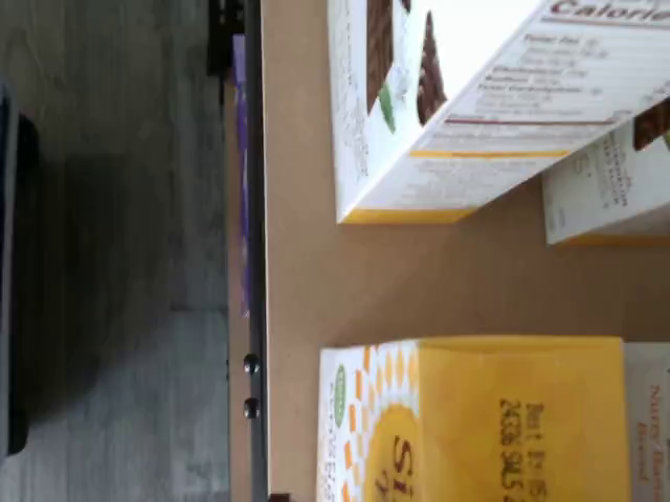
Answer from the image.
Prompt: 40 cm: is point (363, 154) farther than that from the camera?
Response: Nope.

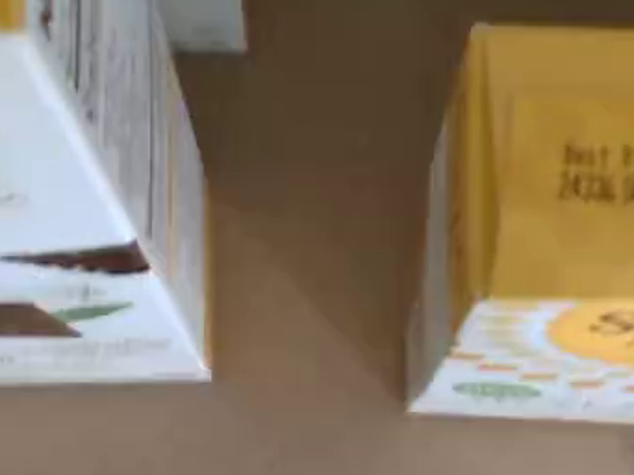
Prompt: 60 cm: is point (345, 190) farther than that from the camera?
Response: Nope.

